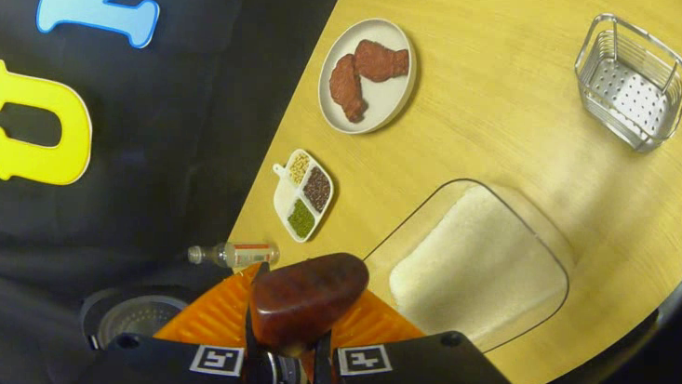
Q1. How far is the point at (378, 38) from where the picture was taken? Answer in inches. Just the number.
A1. 16.7

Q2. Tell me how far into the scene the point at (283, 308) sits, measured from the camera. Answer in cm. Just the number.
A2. 7.9

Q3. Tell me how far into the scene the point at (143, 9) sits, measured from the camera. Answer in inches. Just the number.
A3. 15.8

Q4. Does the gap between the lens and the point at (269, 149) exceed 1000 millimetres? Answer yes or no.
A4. No.

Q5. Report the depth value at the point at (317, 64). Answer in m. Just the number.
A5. 0.588

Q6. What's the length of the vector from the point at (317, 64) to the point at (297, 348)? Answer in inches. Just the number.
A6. 24.4

